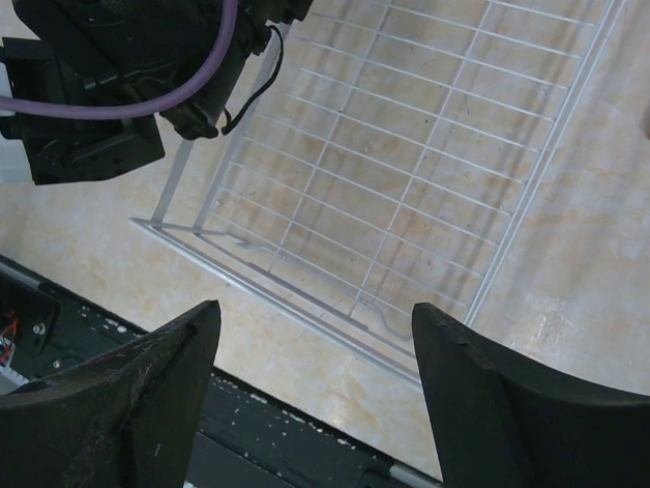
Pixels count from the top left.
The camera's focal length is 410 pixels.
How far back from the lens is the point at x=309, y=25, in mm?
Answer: 430 millimetres
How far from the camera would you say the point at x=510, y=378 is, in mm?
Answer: 75 millimetres
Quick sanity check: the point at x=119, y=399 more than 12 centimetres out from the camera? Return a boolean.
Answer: False
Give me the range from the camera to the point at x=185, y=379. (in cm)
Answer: 11.0 centimetres
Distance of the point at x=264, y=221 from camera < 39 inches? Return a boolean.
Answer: True
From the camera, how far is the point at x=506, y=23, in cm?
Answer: 36.9 centimetres
